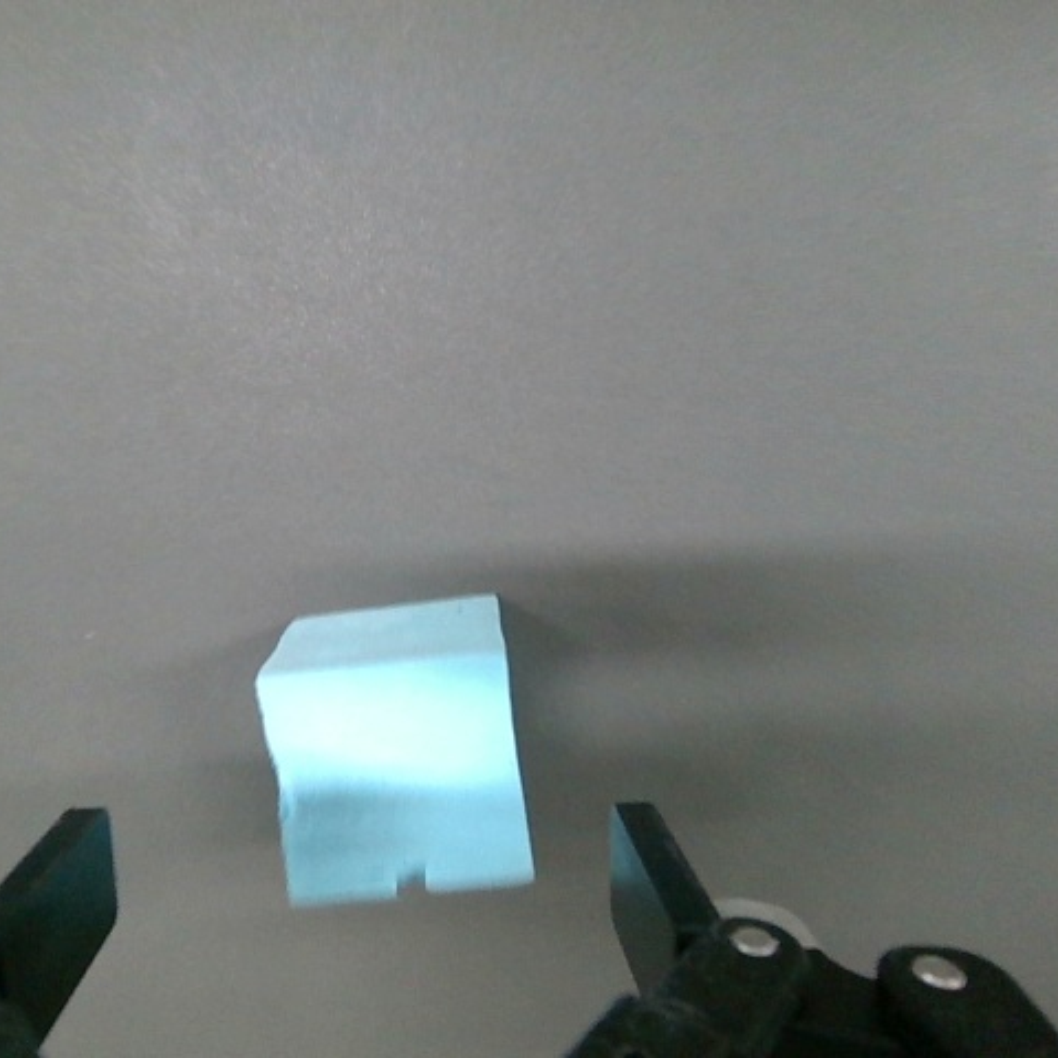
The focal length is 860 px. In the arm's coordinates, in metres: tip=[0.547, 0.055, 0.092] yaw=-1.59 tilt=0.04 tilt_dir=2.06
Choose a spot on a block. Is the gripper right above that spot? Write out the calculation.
Block: at (384, 704)
Going straight down, the gripper lands at: (381, 783)
Gap right in the image ≈ 0.001 m
Gap up in the image ≈ 0.020 m
Image right, in the arm's axes = (cos(yaw), sin(yaw)) = (cos(-1.59), sin(-1.59)) = (-0.019, -1.000)
Image up, in the arm's axes = (-sin(yaw), cos(yaw)) = (1.000, -0.019)
Move = gap right * image right + gap up * image up = 0.001 * (-0.019, -1.000) + 0.020 * (1.000, -0.019) = (0.020, -0.001) m
Goal = tip + move = (0.547, 0.055) + (0.020, -0.001) = (0.567, 0.054) m
Length of the move = sqrt(0.020^2 + (-0.001)^2) = 0.02002 m
Lined up (within 0.02 m)? 0.02002 >= 0.02, so no
